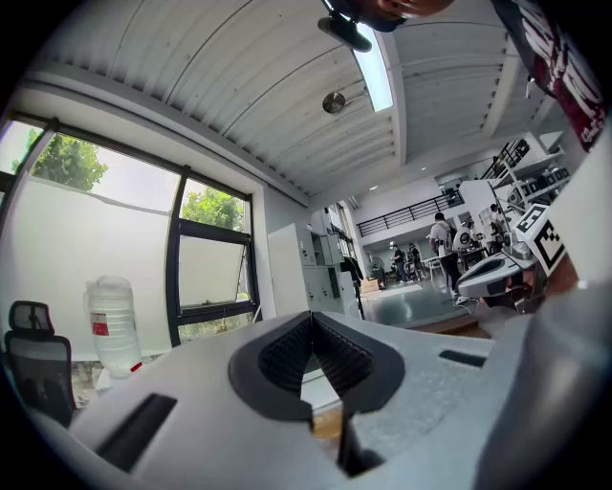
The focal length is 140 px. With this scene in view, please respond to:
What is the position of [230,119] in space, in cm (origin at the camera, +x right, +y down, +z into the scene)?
(-81.0, -127.8, 113.0)

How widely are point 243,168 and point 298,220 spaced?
3.993 ft

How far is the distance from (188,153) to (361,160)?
7.634 feet

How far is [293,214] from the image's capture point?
92.87 inches

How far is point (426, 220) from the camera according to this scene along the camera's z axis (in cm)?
501.0

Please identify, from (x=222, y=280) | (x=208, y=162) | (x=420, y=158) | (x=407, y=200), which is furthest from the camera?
(x=407, y=200)

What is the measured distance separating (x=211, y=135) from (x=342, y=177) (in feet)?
6.85

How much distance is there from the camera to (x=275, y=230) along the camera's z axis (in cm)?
184.0

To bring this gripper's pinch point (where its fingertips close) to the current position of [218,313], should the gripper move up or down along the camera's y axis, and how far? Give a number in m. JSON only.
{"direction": "down", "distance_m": 0.636}

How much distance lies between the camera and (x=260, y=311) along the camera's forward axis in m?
1.55

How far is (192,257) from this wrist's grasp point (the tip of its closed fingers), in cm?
162.6

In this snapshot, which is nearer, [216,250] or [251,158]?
[216,250]

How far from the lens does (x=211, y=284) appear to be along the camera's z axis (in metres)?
1.38

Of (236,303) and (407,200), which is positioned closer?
(236,303)

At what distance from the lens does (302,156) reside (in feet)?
6.11

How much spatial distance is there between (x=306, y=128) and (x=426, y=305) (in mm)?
3475

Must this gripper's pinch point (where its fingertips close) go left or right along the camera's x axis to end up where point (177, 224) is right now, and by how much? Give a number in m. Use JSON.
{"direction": "left", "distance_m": 1.188}

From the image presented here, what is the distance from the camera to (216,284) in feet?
4.71

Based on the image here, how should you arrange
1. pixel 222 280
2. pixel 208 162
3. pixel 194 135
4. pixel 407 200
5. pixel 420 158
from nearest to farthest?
pixel 194 135 → pixel 208 162 → pixel 222 280 → pixel 420 158 → pixel 407 200

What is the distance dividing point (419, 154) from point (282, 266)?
276.8 cm

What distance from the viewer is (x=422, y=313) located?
6.338 feet

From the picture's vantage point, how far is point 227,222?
1639mm

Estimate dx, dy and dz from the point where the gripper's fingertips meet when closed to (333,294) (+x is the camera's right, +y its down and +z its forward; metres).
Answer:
(0.308, 0.626, 1.659)

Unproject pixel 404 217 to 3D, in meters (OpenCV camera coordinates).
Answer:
(4.112, -1.017, 5.525)

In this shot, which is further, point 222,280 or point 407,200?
point 407,200

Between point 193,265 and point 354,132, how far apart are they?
242.2 cm

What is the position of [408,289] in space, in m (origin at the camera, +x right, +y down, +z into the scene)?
(3.005, 1.449, 3.706)
